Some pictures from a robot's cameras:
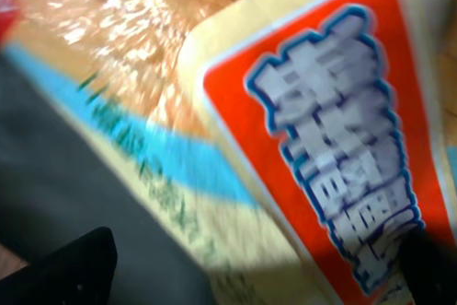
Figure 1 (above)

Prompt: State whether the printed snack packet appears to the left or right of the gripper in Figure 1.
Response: right

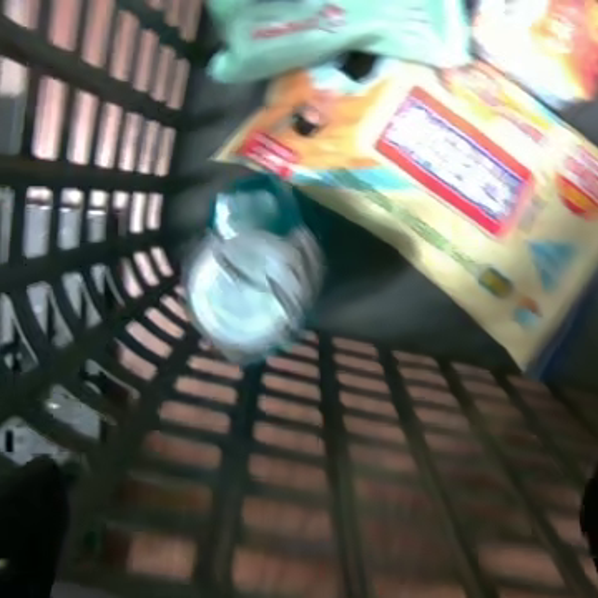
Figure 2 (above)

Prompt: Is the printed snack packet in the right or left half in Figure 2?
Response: right

